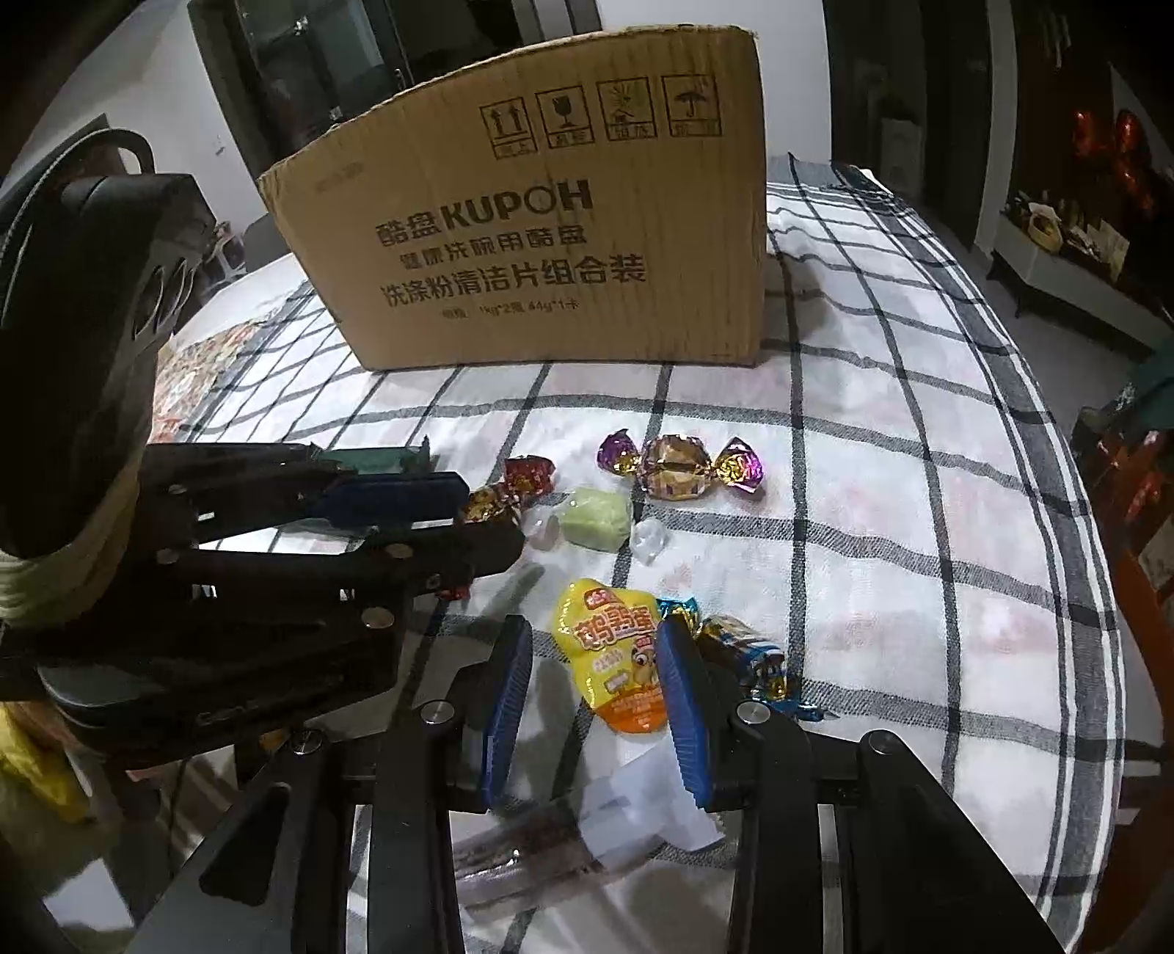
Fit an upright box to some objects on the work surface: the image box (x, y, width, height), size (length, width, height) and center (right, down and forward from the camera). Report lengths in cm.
- purple gold wrapped candy: [597, 429, 166, 71]; [5.7, 2.0, 1.9]; [3.3, -0.3, 15.8] cm

